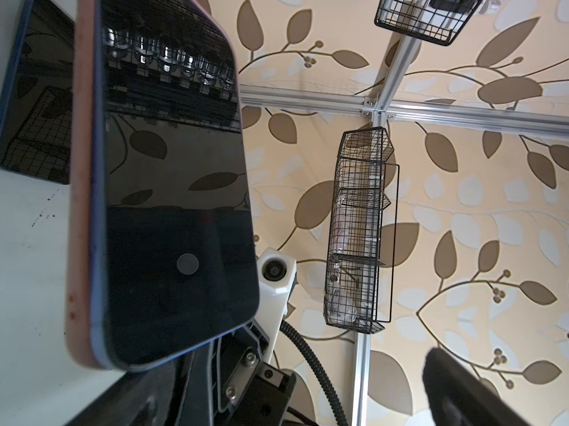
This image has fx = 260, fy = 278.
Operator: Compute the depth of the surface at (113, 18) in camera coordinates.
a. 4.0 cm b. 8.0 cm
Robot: b
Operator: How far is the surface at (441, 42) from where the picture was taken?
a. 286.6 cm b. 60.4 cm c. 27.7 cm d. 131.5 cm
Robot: c
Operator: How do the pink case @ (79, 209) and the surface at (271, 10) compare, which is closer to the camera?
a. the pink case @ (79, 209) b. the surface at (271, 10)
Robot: a
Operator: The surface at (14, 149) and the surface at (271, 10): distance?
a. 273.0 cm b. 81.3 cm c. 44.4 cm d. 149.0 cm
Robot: c
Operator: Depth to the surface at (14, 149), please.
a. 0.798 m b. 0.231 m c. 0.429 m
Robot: b
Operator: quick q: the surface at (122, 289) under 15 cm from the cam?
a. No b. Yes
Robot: b
